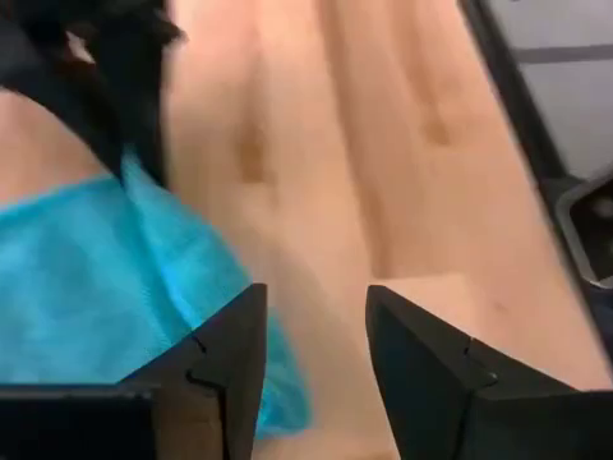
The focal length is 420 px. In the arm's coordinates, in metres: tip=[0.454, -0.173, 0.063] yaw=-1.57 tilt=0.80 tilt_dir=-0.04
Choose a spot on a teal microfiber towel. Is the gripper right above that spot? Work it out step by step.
Teal microfiber towel: pixel (49, 293)
Where the gripper would land: (305, 356)
Gap right in the picture ≈ -0.114 m
Gap up in the picture ≈ 0.025 m
Picture right, in the arm's axes = (cos(yaw), sin(yaw)) = (cos(-1.57), sin(-1.57)) = (0.001, -1.000)
Picture up, in the arm's axes = (-sin(yaw), cos(yaw)) = (1.000, 0.001)
Move = gap right * picture right + gap up * picture up = -0.114 * (0.001, -1.000) + 0.025 * (1.000, 0.001) = (0.025, 0.114) m
New position = tip + move = (0.454, -0.173) + (0.025, 0.114) = (0.479, -0.059) m
Length of the move = sqrt(0.025^2 + 0.114^2) = 0.117 m
Lined up (within 0.02 m)? 0.117 >= 0.02, so no
